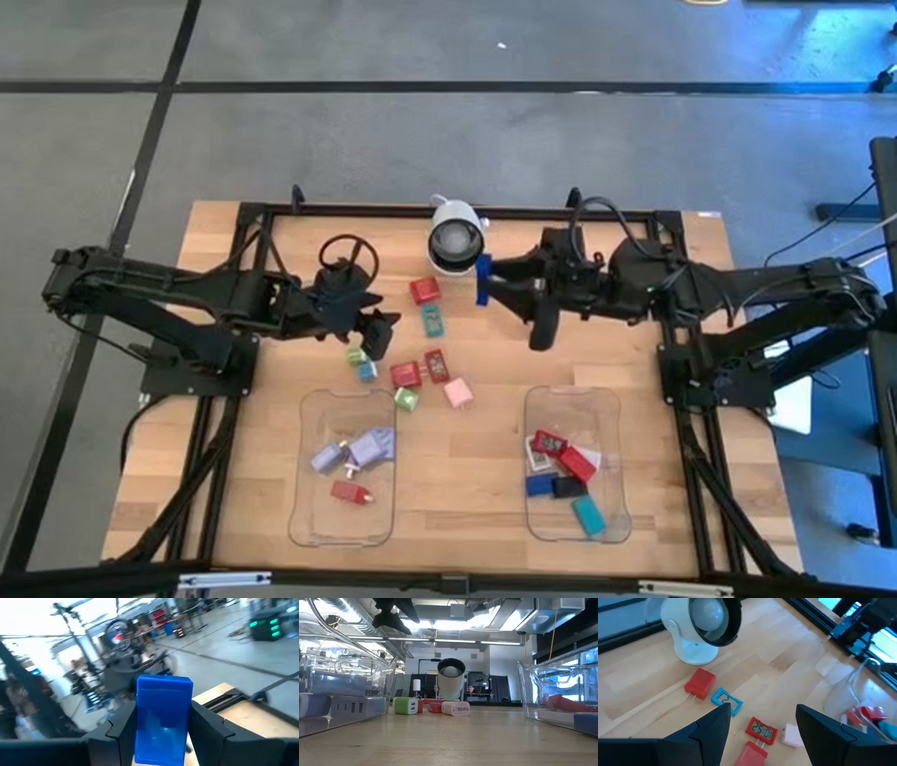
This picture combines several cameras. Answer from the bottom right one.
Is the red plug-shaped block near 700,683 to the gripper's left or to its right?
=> Left.
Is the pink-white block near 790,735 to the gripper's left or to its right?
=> Right.
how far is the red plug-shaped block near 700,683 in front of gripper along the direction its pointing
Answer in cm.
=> Roughly 20.0cm.
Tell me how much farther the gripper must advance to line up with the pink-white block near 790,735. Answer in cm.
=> Roughly 16.6cm.
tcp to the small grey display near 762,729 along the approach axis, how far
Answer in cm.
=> Roughly 17.2cm.
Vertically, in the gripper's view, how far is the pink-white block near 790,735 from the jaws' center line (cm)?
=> Down: 15.5cm.
